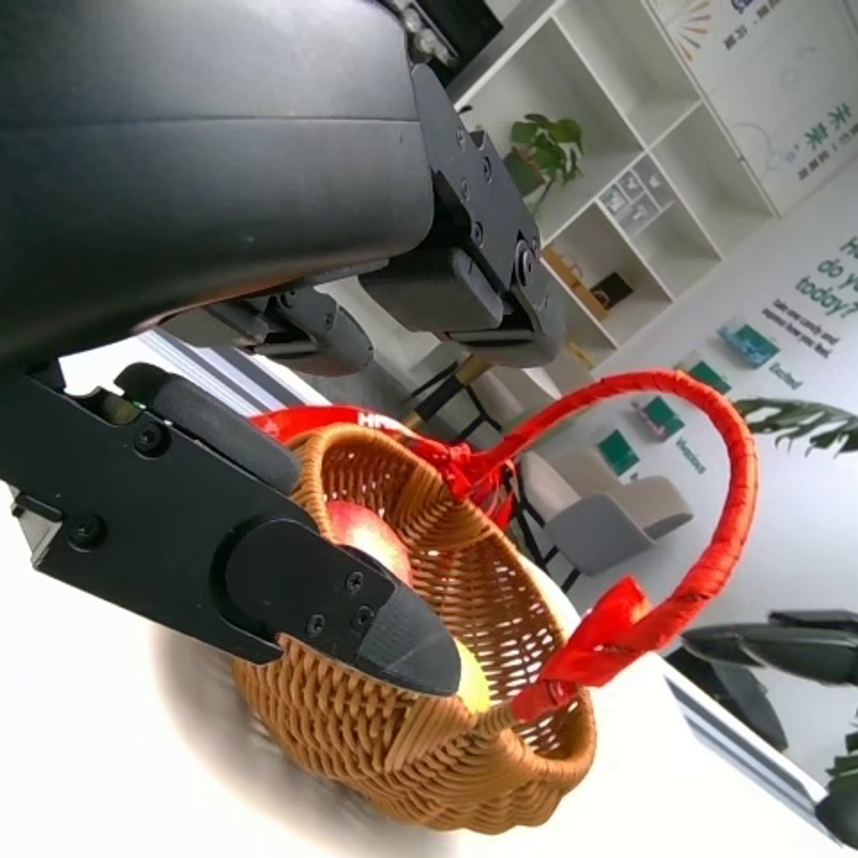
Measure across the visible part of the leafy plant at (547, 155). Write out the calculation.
Actual span ≈ 40.1 cm
Opposite edges: (524, 118), (566, 183)
Span in pixels = √((566 − 524)² + (183 − 118)²) = 77 px
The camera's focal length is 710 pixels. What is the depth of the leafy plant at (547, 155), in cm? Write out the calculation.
Distance from the camera = focal length × actual span ÷ span in pixels = 710 × 40.1 ÷ 77 = 369.8 cm
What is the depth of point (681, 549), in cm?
302.2
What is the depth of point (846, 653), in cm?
25.0
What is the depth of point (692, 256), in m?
3.950
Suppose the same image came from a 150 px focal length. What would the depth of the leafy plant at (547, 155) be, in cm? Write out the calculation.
Distance from the camera = focal length × actual span ÷ span in pixels = 150 × 40.1 ÷ 77 = 78.1 cm
